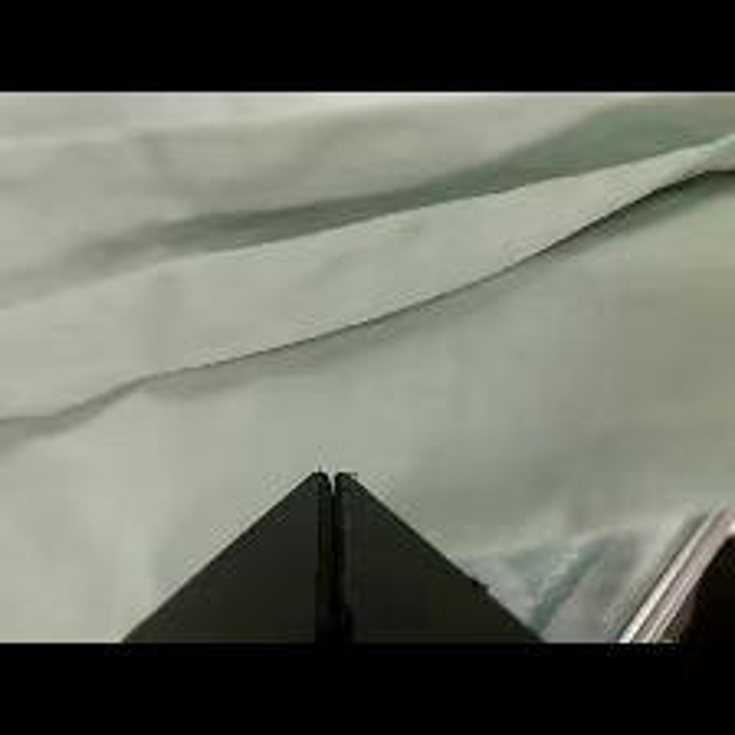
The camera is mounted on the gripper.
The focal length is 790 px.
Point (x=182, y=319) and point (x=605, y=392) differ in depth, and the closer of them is point (x=182, y=319).
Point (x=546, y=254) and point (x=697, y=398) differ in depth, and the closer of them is point (x=546, y=254).
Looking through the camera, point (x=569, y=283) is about 41 centimeters away.
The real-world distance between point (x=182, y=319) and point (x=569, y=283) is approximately 22 centimeters.
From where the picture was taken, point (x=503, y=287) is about 38 centimeters away.
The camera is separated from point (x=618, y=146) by 40 centimeters.
